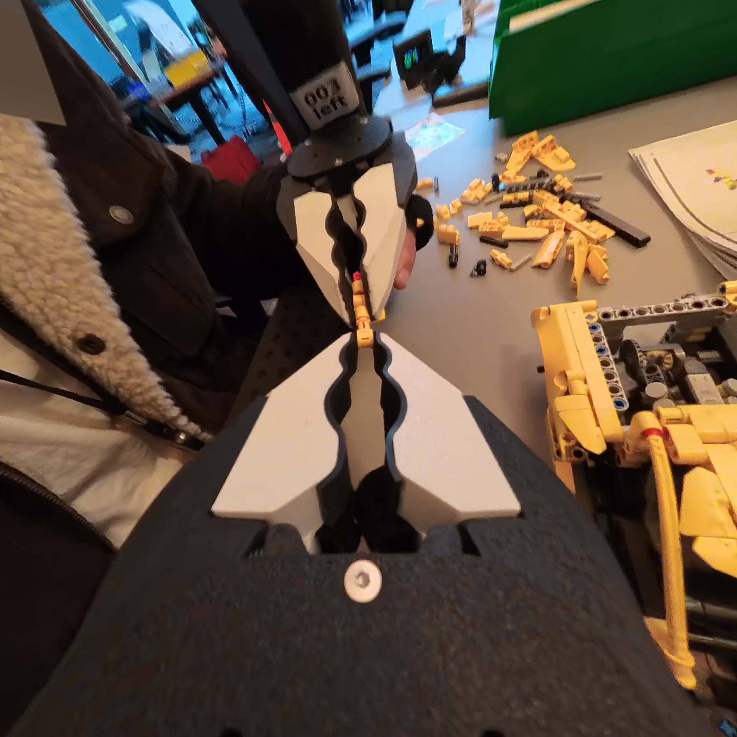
What's the straight distance from point column 304, row 235 over to point column 65, row 243 (mm)? Answer in JSON.

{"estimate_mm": 140}

What is the depth value of point column 369, row 321 (mm)? Answer in JSON.

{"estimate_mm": 158}

Point column 726, row 448 vs point column 65, row 243: is the first one farther from the camera? Answer in JSON.

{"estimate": false}

Estimate depth: point column 125, row 99. (Unit: mm) Answer in JSON.

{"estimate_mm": 3132}

Report the depth value at point column 304, row 235. (Unit: mm) Answer in JSON.

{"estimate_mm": 180}

Depth to point column 669, row 686, please. (Unit: mm) Answer in JSON.

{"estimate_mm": 42}

What's the z-distance of point column 708, row 507 from the camera (mm)? Answer in JSON.

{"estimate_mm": 104}

What is the Euclidean distance between point column 669, row 686 and point column 369, row 321 (mm)? Answer in JSON.

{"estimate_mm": 140}

